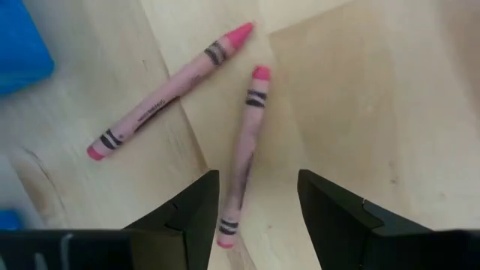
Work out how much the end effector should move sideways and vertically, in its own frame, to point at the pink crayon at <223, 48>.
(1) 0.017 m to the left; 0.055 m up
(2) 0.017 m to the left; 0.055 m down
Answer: (1) 0.017 m to the left; 0.055 m up
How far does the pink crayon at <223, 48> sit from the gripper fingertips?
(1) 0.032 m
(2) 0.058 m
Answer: (2) 0.058 m
